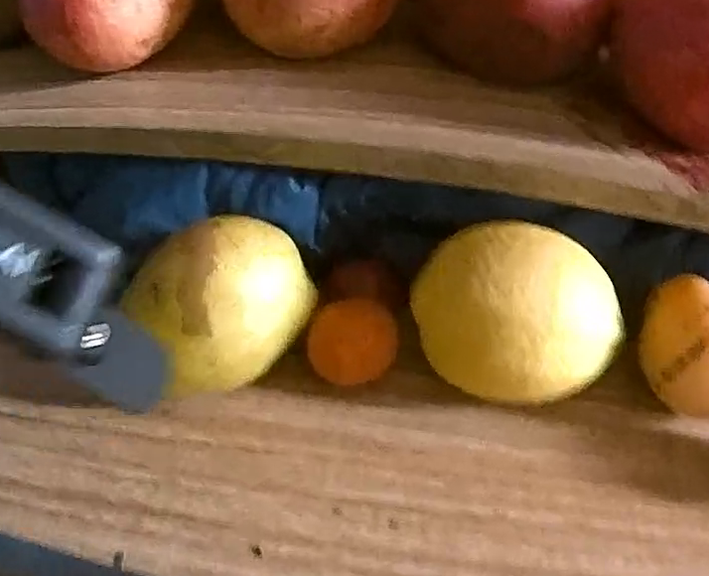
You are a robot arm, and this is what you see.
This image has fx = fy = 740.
### Camera-to-point column 384, row 280 range in cm? A rough figure will do.
25 centimetres

### Which is nearer to the camera, would you say: point column 250, row 564 or point column 469, row 417?
point column 250, row 564

### whether point column 163, row 51 is farther from the viewer than point column 39, row 483
Write 1 for yes and 0 for no.
1

### Estimate the camera's range to point column 243, row 443. Report lengths in cm. A rough figure will do.
22 centimetres

### How far into the scene is point column 43, row 151, counting from the camera in cm? A rough figure will do.
25 centimetres

### Estimate, in the real 3D scene, the distance from point column 250, row 564 to point column 163, row 51. Report lengths in cm. A rough figure will do.
19 centimetres

### Estimate the true distance between point column 43, row 151 and point column 39, row 483. Report lengths in cm. A rough figure will do.
12 centimetres

